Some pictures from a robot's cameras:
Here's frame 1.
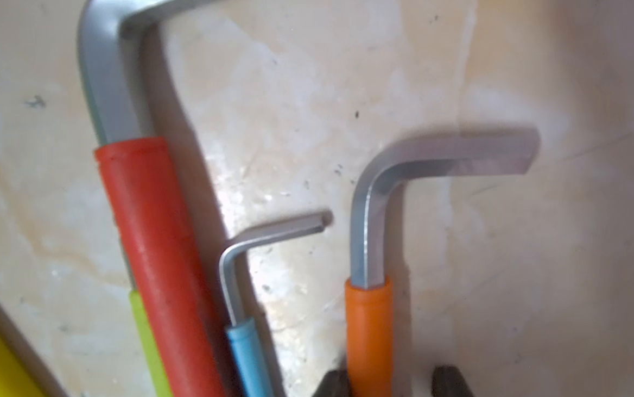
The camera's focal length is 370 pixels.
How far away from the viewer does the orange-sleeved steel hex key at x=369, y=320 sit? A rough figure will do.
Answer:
82 millimetres
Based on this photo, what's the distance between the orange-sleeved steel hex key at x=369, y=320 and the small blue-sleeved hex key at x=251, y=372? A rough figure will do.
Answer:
36 millimetres
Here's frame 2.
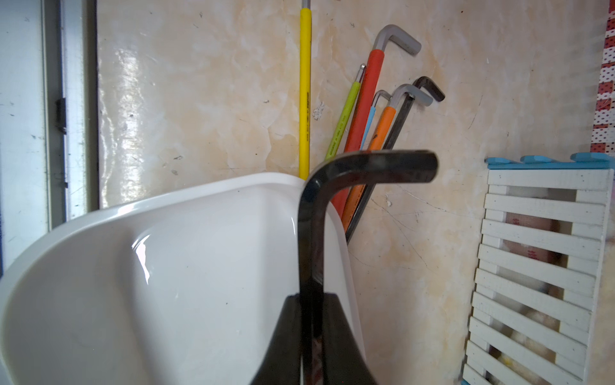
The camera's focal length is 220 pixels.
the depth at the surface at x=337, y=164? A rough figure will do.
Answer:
82 millimetres
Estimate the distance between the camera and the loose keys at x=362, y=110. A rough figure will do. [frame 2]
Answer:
206 millimetres
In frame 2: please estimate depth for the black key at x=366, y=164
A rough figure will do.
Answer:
82 millimetres
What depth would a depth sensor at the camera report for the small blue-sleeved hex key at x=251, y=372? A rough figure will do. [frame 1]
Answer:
98 millimetres
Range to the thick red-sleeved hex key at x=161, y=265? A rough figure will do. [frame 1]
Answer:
92 millimetres
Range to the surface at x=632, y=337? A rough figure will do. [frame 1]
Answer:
79 millimetres
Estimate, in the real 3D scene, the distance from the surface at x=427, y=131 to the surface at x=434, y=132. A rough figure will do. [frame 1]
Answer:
2 millimetres
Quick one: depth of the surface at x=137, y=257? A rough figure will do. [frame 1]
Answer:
92 millimetres
